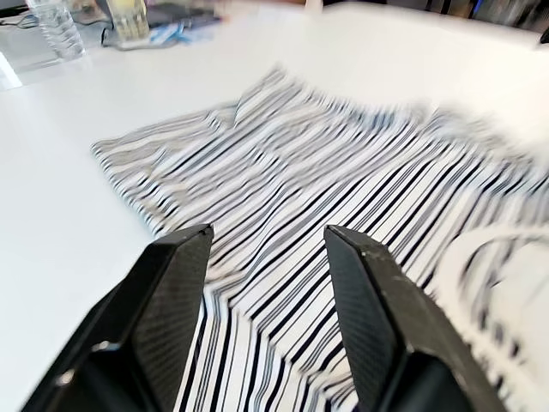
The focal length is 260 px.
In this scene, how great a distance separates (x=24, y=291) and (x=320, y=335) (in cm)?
23.7

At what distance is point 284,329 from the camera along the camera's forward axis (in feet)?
0.605

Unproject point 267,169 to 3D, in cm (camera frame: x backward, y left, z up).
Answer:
(-31.0, 1.1, 6.0)

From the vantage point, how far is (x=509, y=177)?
0.291m

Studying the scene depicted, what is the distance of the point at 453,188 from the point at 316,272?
18.7 centimetres

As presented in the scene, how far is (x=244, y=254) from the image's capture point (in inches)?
8.99

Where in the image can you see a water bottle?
[59,27]

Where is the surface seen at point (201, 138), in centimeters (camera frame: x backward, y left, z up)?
(-35.7, 10.3, 11.1)

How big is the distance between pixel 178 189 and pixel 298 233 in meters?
0.144

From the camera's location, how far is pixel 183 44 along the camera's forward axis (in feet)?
2.102

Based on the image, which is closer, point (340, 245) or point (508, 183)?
point (340, 245)

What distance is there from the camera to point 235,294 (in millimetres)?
202

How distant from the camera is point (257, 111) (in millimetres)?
409

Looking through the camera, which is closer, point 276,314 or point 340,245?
point 340,245

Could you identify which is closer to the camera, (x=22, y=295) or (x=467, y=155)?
(x=22, y=295)

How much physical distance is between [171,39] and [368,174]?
65.6cm

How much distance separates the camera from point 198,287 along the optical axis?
8.6 centimetres

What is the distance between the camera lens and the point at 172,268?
6.7cm
